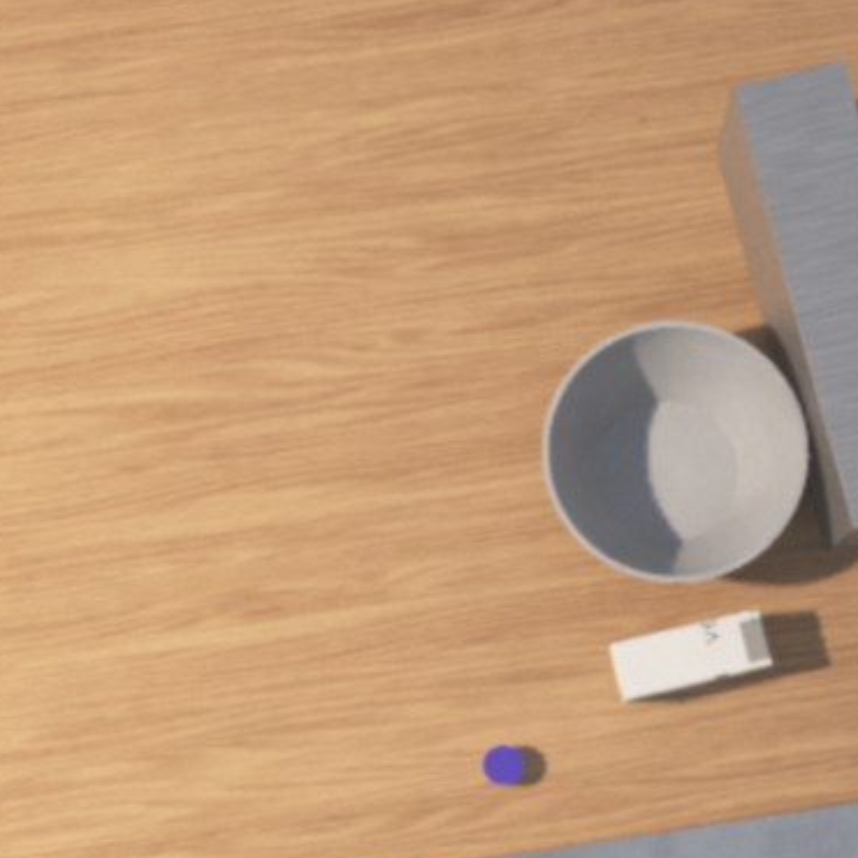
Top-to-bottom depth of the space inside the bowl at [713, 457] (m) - 0.057 metres
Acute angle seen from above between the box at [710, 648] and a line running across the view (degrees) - 13°
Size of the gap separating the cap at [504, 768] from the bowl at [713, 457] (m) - 0.107 metres
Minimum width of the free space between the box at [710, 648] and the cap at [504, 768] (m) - 0.059 metres
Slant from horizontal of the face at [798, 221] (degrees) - 0°
